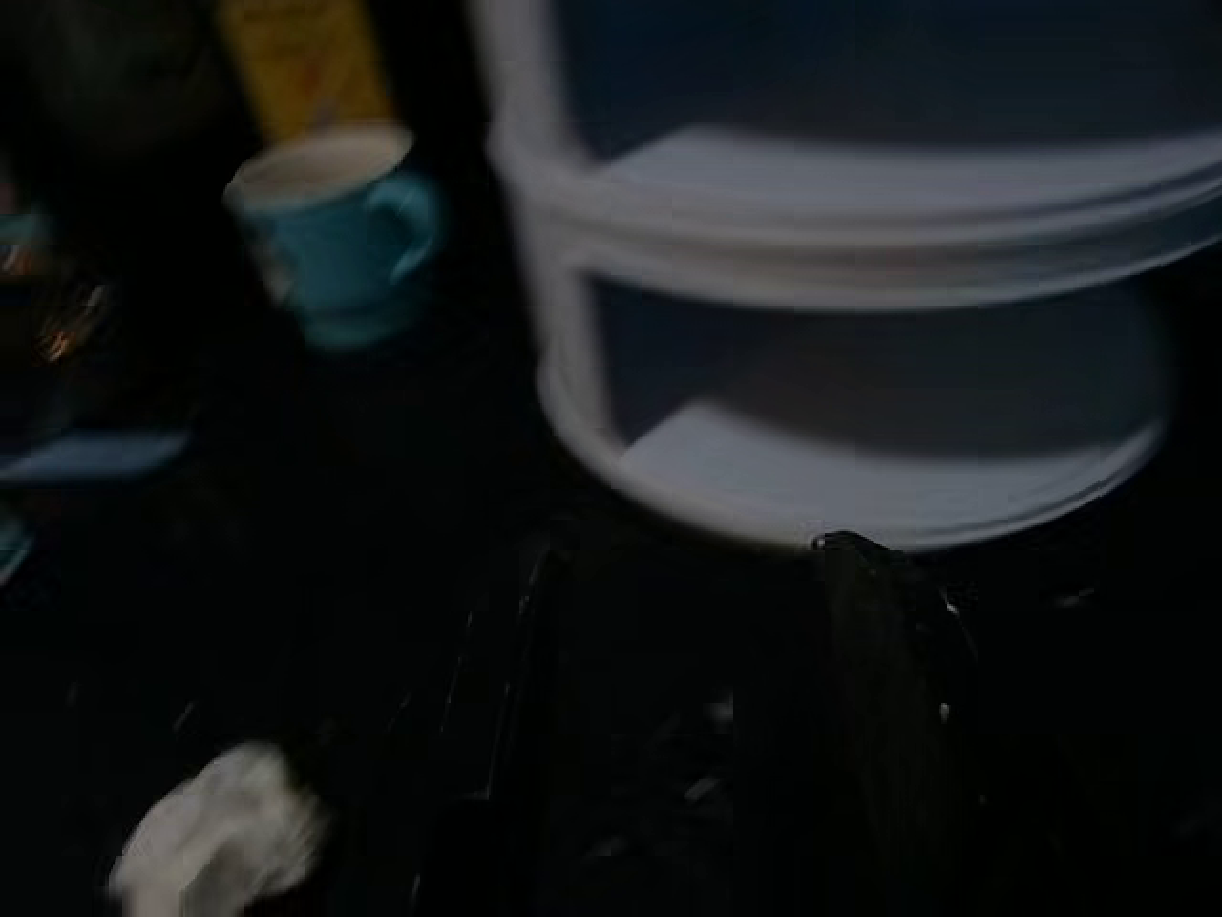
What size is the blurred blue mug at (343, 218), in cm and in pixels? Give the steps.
Actual span: about 11.6 cm
Edge pixels: (304, 136), (400, 334)
Span in pixels = sqrt((400 - 304)^2 + (334 - 136)^2) = 220 px
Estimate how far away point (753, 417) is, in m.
0.278
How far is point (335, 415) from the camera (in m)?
0.346
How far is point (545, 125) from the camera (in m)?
0.206
